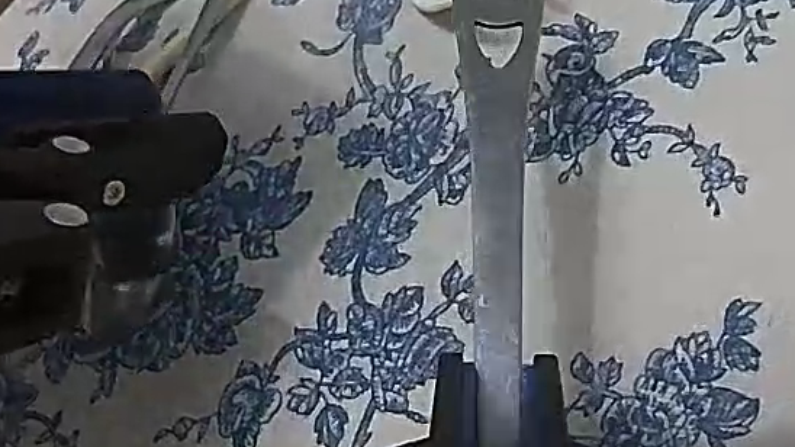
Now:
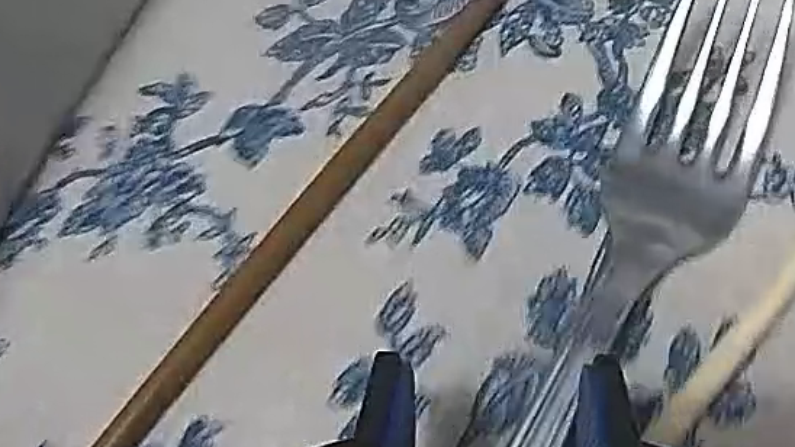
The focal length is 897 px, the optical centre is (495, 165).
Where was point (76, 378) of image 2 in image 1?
out of view
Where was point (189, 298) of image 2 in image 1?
out of view
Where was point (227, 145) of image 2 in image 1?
out of view
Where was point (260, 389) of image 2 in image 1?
out of view
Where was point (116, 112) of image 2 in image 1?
out of view
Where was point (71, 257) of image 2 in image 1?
out of view
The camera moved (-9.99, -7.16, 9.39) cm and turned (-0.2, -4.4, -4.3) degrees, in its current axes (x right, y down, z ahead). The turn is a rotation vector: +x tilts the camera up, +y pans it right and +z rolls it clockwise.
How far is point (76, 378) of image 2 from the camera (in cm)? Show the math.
Match in image 1: out of view, so can't triangulate
Estimated depth ≈ 15.8 cm
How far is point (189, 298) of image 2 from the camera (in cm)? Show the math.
Match in image 1: out of view, so can't triangulate
Estimated depth ≈ 16.5 cm
